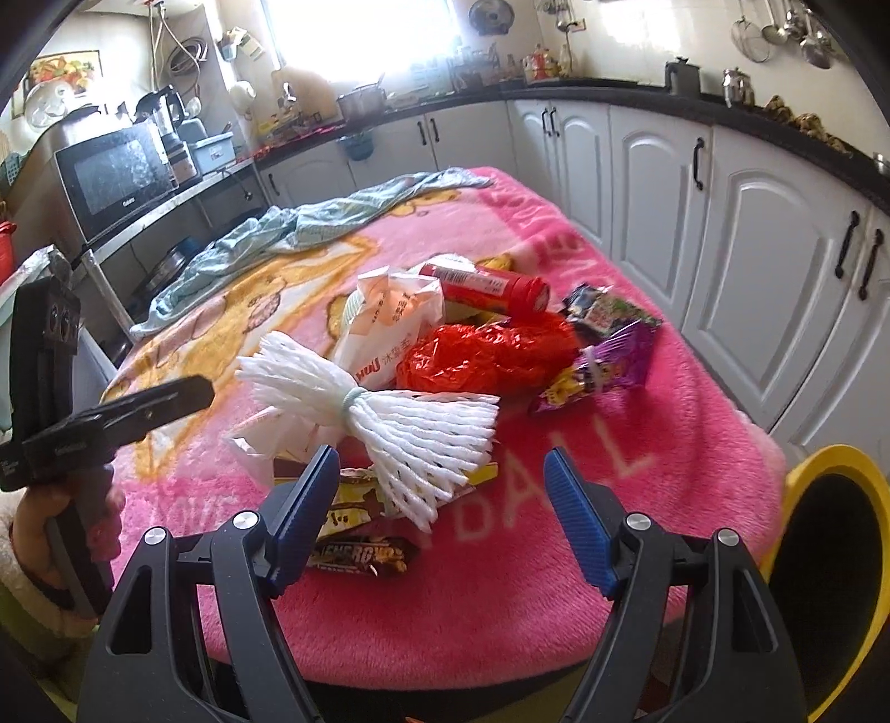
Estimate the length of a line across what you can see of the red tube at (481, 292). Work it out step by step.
Actual size: about 2.8 cm
Opposite edges: (478, 310), (487, 269)
Size in pixels = sqrt((487 - 478)^2 + (310 - 269)^2) = 42 px
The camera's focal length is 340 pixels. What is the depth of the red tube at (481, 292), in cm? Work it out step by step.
Distance = focal length * actual size / size in pixels = 340 * 2.8 / 42 = 22.7 cm
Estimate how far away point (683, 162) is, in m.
0.542
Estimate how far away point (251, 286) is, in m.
0.460
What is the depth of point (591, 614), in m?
0.117
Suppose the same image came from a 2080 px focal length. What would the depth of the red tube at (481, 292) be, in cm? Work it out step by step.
Distance = focal length * actual size / size in pixels = 2080 * 2.8 / 42 = 138.7 cm
